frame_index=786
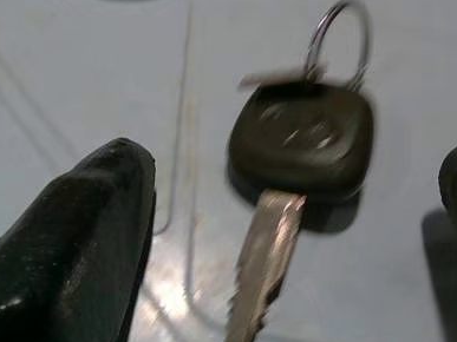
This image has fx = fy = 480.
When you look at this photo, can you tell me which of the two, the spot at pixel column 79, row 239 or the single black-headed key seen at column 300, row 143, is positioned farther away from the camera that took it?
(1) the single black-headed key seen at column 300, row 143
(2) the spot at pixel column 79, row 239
(1)
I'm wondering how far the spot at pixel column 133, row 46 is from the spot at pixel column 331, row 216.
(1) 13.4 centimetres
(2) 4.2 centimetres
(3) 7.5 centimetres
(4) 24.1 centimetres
(3)
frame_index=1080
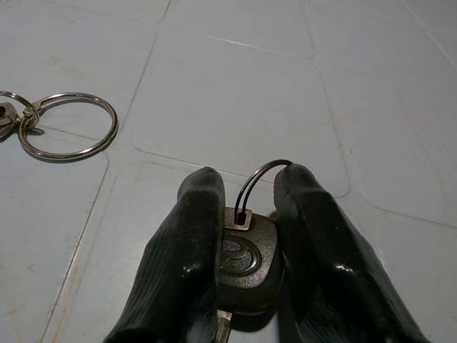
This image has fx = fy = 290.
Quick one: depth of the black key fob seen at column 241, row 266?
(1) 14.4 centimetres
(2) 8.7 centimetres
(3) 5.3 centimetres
(2)
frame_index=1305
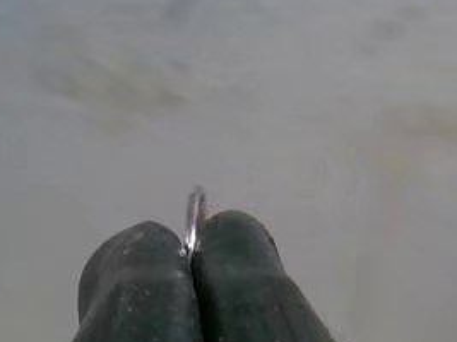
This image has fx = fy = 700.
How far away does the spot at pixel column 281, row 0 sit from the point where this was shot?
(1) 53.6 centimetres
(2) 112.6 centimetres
(1)
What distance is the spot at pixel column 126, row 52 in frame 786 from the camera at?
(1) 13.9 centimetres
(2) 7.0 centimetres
(1)
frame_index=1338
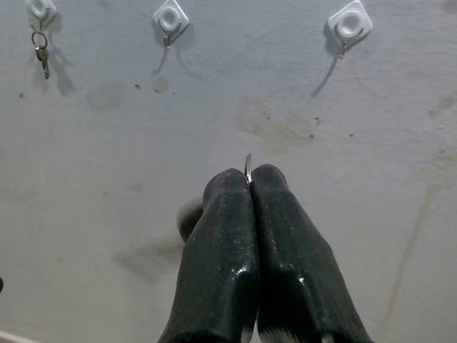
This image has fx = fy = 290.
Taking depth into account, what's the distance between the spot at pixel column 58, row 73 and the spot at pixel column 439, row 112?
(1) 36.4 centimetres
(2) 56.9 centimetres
(2)
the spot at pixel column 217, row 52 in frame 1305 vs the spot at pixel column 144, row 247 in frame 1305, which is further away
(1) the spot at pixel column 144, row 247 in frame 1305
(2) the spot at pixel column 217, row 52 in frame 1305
(2)
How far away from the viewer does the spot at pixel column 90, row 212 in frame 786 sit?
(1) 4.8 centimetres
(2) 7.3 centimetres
(2)
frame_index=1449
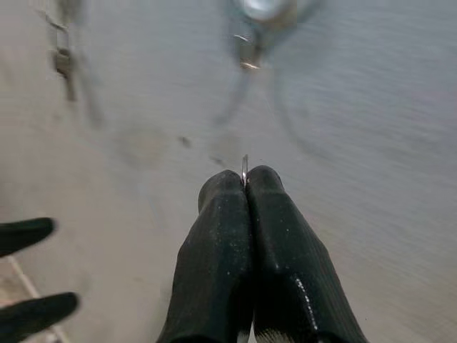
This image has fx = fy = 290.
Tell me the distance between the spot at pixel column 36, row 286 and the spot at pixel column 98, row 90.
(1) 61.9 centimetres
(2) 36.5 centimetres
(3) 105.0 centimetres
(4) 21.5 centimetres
(3)
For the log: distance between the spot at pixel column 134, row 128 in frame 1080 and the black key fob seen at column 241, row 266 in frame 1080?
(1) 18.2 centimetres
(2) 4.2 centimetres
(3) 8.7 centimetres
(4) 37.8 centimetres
(3)
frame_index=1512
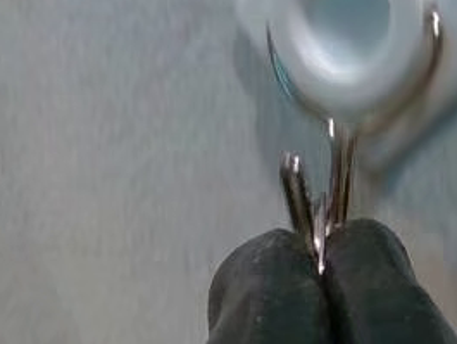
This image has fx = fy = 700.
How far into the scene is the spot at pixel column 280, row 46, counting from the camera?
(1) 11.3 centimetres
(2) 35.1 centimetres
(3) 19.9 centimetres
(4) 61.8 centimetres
(1)
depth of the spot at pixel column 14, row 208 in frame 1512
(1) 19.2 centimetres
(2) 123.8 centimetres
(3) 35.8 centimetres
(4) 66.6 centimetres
(1)
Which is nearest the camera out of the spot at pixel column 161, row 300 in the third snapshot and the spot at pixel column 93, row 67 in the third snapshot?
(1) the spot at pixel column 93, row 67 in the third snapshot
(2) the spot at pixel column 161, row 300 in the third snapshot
(2)
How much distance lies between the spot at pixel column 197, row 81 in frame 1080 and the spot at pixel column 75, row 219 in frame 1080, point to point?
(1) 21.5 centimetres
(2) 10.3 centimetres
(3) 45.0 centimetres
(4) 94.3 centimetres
(2)
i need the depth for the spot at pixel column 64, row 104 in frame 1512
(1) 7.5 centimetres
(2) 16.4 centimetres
(2)
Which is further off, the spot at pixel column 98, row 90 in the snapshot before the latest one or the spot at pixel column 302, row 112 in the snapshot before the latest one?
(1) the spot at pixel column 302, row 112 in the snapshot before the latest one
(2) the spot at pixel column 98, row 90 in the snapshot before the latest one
(2)
